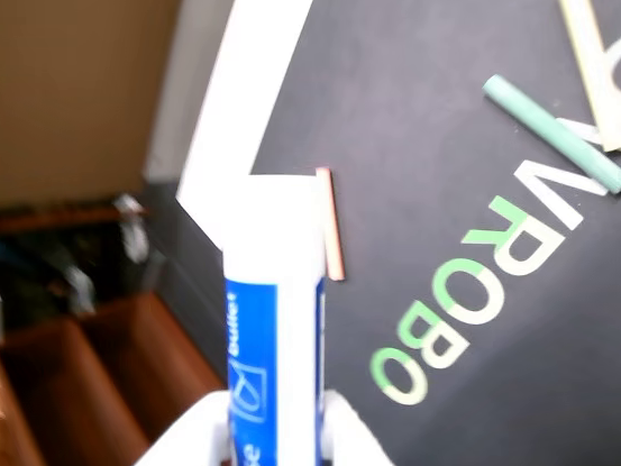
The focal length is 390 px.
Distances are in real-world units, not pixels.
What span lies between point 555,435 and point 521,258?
9.9cm

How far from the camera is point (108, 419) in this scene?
1563mm

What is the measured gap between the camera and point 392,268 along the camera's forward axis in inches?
10.66

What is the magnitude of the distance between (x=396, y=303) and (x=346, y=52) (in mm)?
176

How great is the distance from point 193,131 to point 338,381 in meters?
0.37

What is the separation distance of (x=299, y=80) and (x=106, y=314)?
6.355 ft

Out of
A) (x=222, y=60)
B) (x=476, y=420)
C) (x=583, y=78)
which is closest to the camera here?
(x=583, y=78)

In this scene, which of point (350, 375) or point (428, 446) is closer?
point (428, 446)

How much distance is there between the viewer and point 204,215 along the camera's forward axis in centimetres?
40.0

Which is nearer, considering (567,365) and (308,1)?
(567,365)

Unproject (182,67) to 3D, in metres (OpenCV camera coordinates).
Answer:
(-0.151, -0.195, 0.451)

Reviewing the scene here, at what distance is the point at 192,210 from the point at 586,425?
36.2 cm

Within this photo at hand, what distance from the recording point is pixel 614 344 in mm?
198

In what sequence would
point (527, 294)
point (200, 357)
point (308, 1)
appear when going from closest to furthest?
point (527, 294) → point (308, 1) → point (200, 357)

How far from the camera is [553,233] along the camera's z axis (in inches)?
8.18

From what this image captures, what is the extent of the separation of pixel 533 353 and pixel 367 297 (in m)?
0.11

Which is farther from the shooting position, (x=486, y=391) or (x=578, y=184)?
(x=486, y=391)

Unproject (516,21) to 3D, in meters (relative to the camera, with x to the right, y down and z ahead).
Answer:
(0.105, -0.108, 0.204)

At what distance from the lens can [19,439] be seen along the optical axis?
1287mm

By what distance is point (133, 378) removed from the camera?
74.28 inches

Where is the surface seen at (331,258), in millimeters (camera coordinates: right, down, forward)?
(16, 19, 293)

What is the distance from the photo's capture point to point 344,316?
0.30 m

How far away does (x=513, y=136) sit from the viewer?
0.696 feet
